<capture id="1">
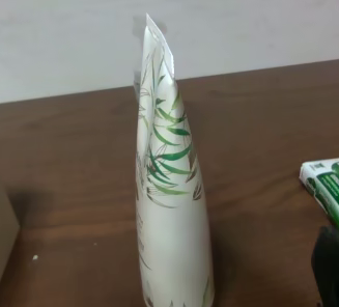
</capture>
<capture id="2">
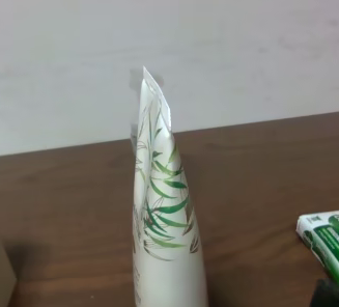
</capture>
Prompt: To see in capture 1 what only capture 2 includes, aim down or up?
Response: up

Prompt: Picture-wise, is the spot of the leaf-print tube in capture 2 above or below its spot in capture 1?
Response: below

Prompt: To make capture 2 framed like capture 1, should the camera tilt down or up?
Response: down

